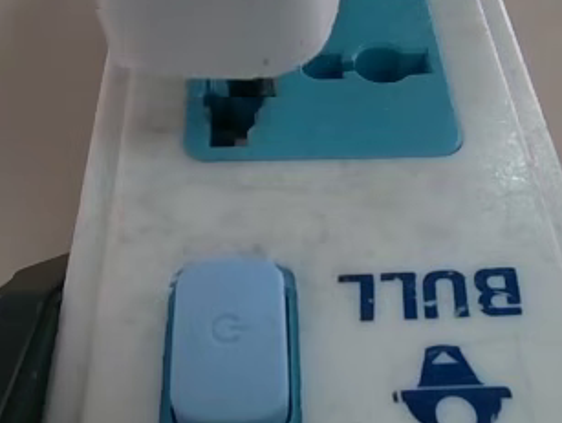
Which is closest to the camera between the spot at pixel (119,357) and the spot at pixel (418,88)?
=> Between the spot at pixel (119,357) and the spot at pixel (418,88), the one more in the foreground is the spot at pixel (119,357).
dist the power strip at pixel (387,308) to the spot at pixel (237,55)? I need it in inches.
=> The segment joining the power strip at pixel (387,308) and the spot at pixel (237,55) has a length of 1.3 inches.
How far is the spot at pixel (237,55) from where the picture was taken? I need it in inches.
=> The camera is separated from the spot at pixel (237,55) by 3.1 inches.
